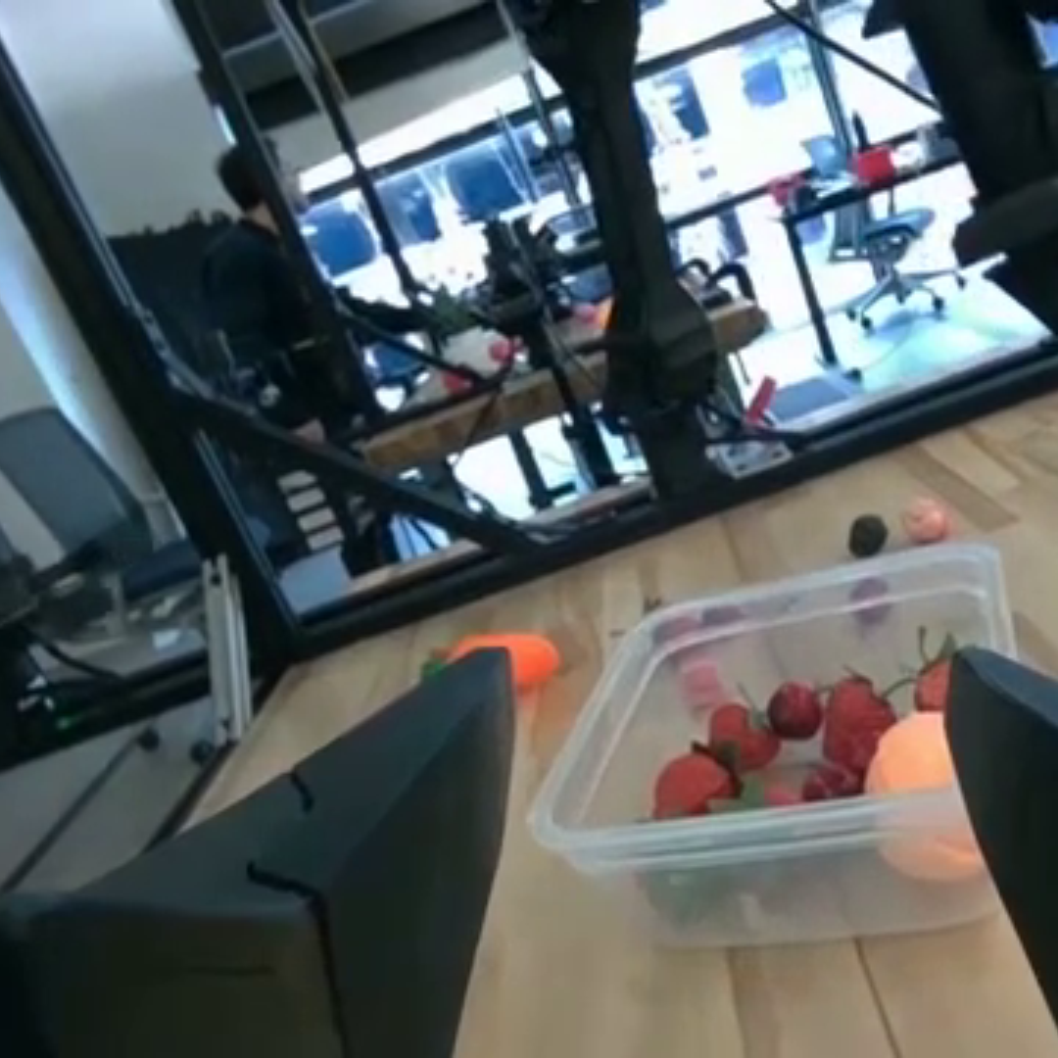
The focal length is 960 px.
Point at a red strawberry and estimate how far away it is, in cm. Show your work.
Position in the image: (739, 730)
Edges: (712, 712), (772, 760)
Size in pixels = sqrt((772 - 712)^2 + (760 - 712)^2) = 77 px
Physical size: about 3.2 cm
Depth = focal length * physical size / size in pixels = 960 * 3.2 / 77 = 39.9 cm
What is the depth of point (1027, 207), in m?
0.458
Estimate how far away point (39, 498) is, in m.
2.938
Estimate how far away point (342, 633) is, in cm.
79.6
